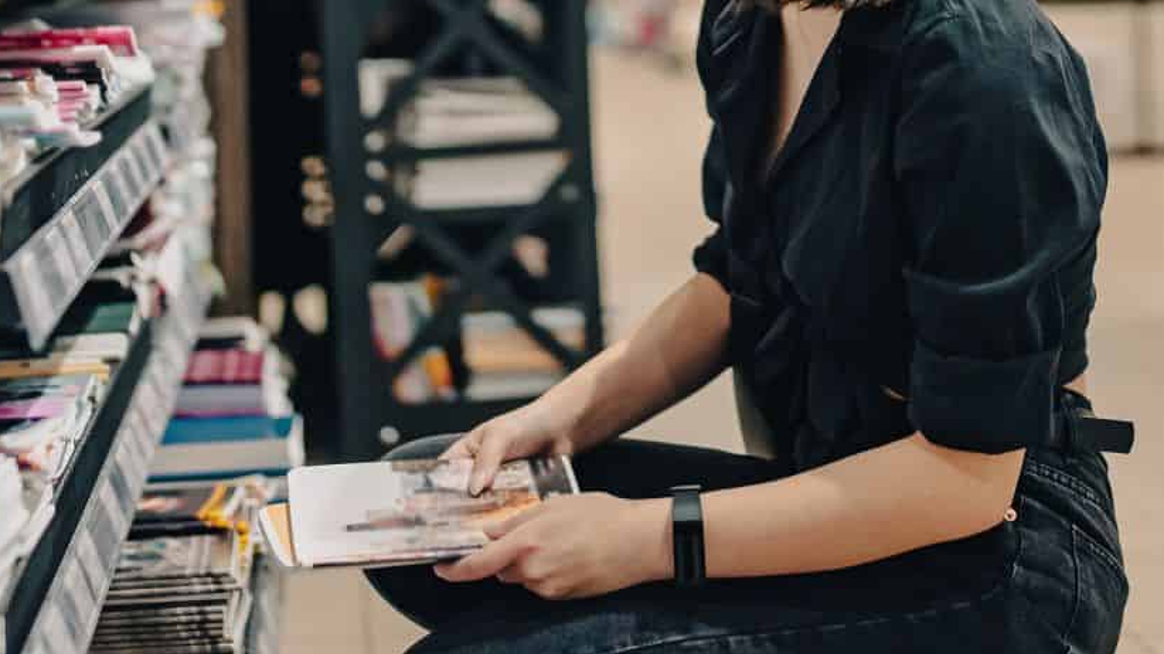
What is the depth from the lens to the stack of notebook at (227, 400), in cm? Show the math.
Edges: (227, 318), (227, 480)
Physical span parallel to the image plane ≈ 28.1 cm
Span in pixels = 480 − 318 = 162 px
Focal length ≈ 2150 px
Distance from the camera = focal length × physical span / span in pixels = 2150 × 28.1 / 162 = 372.9 cm
